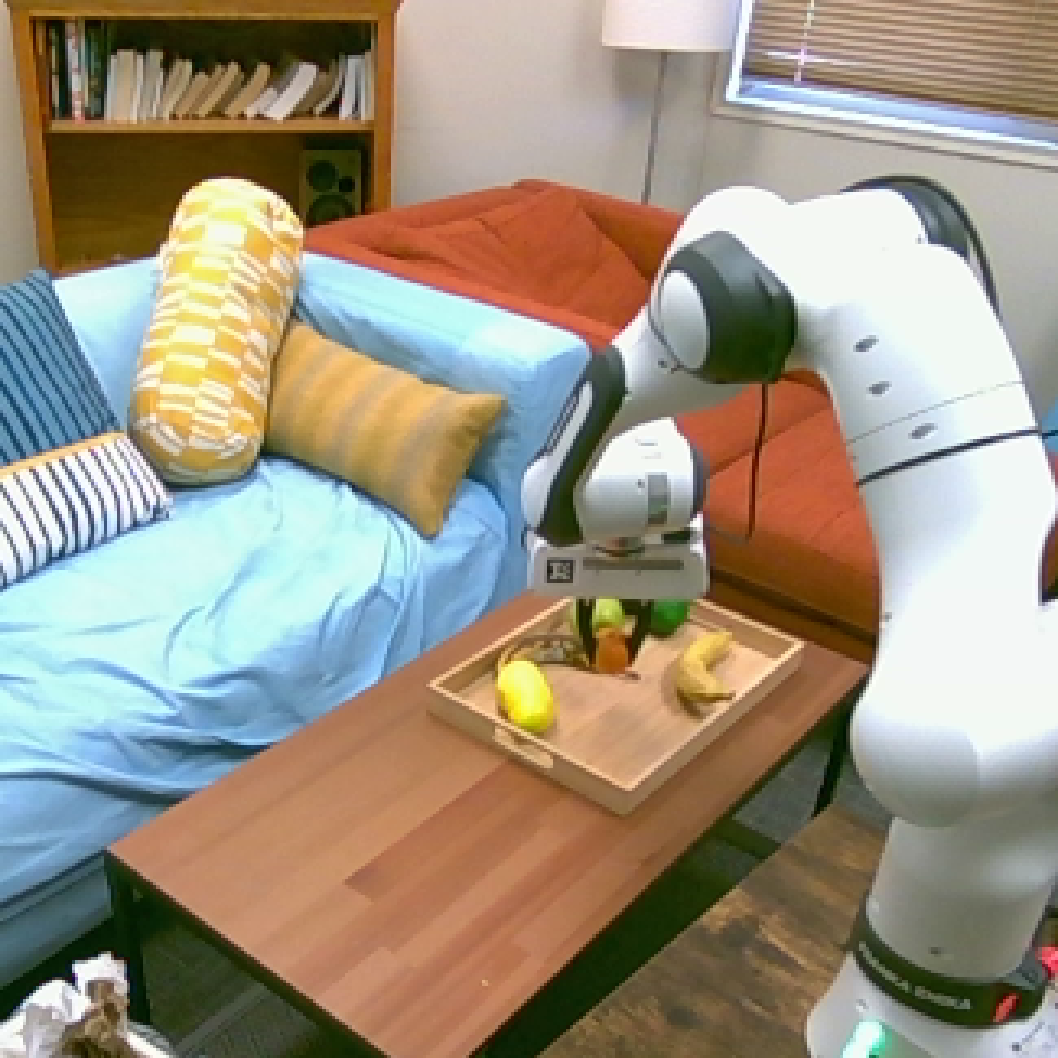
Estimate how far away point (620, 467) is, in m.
1.25
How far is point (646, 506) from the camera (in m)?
1.25
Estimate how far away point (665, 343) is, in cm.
106.8
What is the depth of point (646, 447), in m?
1.26
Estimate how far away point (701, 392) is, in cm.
108.0
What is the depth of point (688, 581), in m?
1.43
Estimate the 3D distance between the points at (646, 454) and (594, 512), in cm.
8.1
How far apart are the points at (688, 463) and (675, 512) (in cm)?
4.8
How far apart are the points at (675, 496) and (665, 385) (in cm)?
18.9
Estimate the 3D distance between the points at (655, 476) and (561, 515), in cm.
10.1
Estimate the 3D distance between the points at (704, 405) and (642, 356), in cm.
6.8
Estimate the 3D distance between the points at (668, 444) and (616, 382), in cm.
17.9
